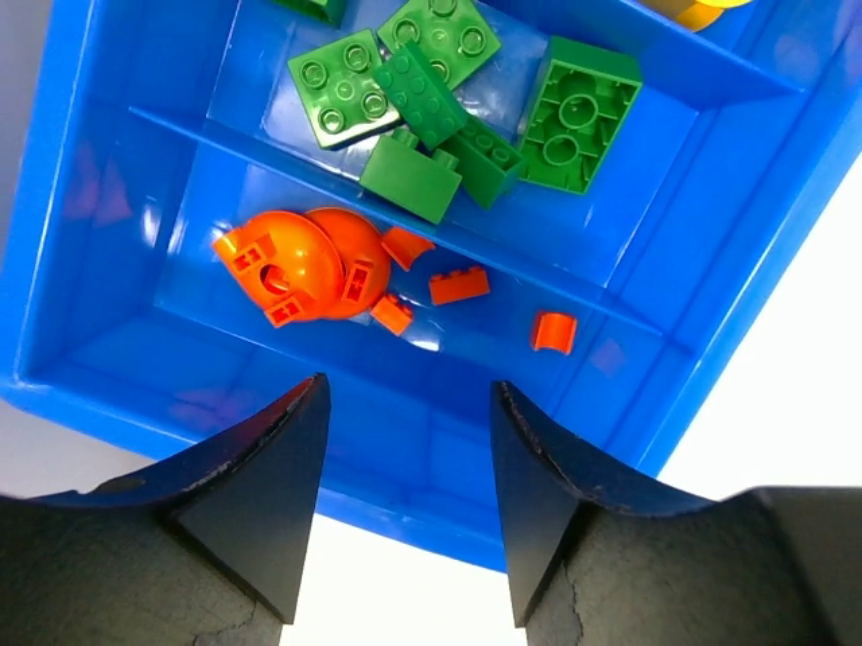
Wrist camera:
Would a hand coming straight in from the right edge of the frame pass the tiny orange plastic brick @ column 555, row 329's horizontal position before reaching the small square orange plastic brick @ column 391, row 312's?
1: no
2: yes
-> 2
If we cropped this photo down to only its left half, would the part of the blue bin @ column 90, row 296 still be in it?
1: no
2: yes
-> 2
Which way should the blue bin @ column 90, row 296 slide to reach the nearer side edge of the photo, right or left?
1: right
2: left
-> 2
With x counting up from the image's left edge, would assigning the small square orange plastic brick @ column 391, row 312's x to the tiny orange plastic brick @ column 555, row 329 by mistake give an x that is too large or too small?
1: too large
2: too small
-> 2
